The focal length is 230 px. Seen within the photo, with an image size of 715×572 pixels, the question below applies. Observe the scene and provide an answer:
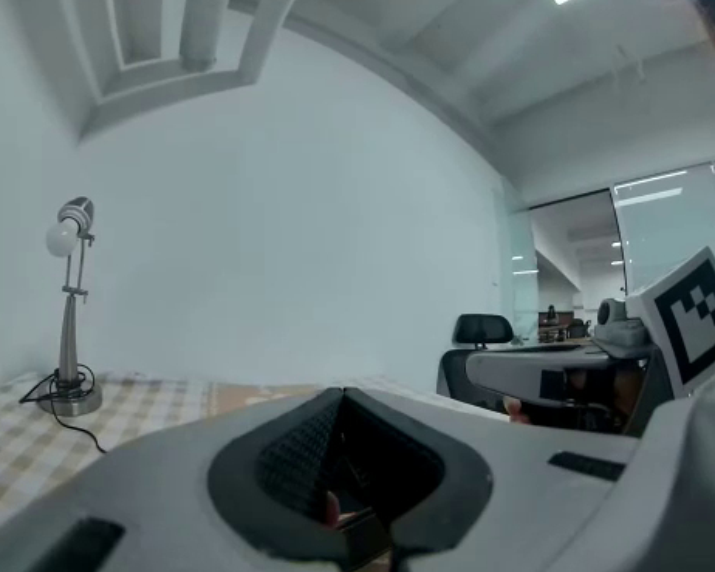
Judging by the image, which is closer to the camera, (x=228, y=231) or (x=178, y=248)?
(x=178, y=248)

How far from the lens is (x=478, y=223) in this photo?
1.566 m

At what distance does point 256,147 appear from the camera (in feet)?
2.329

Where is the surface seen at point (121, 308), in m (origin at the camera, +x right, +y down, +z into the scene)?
(-0.649, 0.071, 0.466)

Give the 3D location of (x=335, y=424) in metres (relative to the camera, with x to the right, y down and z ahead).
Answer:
(-0.009, 0.062, 0.097)

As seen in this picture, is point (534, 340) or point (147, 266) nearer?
point (147, 266)

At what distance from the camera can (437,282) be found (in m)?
1.217

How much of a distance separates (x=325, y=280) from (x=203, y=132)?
0.687 meters

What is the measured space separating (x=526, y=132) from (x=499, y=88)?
63.8cm

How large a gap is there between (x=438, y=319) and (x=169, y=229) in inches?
48.32

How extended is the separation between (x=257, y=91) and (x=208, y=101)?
209 millimetres

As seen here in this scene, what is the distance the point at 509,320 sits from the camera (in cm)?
171.4

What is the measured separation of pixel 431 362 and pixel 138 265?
1270mm

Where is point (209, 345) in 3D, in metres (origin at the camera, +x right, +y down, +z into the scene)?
(-0.434, 0.182, 0.606)

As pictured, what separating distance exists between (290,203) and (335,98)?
63.8 centimetres

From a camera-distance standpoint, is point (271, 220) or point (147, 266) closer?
point (147, 266)

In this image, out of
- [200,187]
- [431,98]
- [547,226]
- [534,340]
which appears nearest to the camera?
[200,187]

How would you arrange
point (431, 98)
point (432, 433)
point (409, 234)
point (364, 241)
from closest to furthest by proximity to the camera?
point (432, 433)
point (364, 241)
point (409, 234)
point (431, 98)

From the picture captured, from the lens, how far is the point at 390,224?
104.9cm

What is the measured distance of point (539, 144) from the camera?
6.600 ft

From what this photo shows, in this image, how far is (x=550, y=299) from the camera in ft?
13.462

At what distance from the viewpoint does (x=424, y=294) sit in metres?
1.151

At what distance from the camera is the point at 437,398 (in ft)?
2.328
